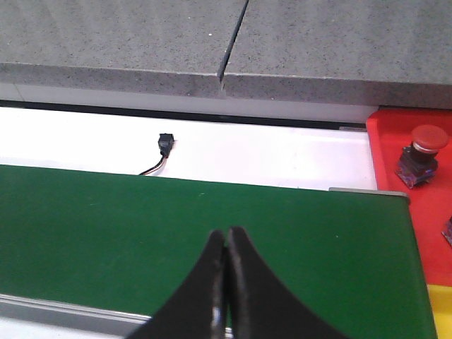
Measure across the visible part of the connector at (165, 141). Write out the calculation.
Actual size ≈ 3.6 cm
Opposite edges: (163, 156), (167, 133)
Apparent size = √((167 - 163)² + (156 - 133)²) = 23 px
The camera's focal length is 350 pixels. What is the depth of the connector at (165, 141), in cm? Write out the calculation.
Distance from the camera = focal length · actual size / apparent size = 350 · 3.6 / 23 = 54.8 cm
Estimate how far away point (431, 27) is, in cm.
52.4
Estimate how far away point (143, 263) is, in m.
0.321
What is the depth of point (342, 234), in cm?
32.8
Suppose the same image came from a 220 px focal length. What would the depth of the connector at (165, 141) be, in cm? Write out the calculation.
Distance from the camera = focal length · actual size / apparent size = 220 · 3.6 / 23 = 34.4 cm
